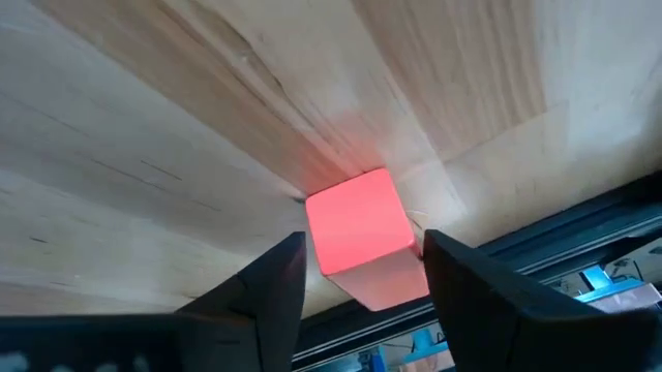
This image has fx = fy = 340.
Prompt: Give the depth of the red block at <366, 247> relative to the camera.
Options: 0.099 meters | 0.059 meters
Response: 0.099 meters

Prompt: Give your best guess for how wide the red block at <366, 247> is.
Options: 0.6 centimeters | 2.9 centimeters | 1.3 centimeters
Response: 2.9 centimeters

